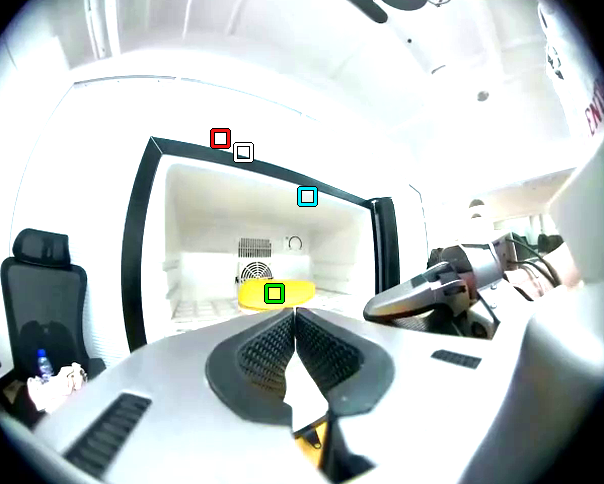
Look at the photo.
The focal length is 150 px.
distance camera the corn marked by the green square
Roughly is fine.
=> about 9in
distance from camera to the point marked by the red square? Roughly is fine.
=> about 28in
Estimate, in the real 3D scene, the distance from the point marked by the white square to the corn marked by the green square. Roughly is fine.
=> about 35in
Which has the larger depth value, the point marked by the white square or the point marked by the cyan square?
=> the point marked by the white square
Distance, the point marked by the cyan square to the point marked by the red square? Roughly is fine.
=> about 35in
